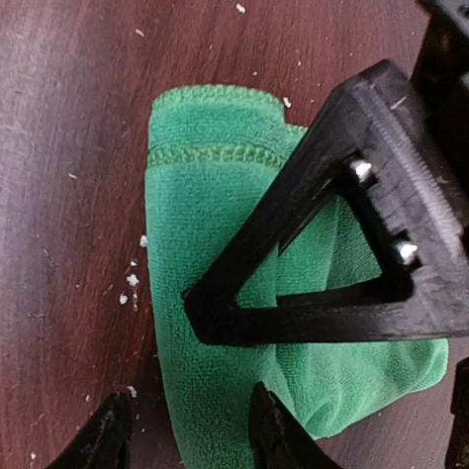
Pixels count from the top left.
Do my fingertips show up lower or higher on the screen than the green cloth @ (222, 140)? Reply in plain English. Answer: In the picture, the fingertips appear lower than the green cloth @ (222, 140).
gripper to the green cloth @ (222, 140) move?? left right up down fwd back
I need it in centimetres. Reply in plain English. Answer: Travel 0.9 cm to the right, 7.2 cm up and 3.7 cm forward.
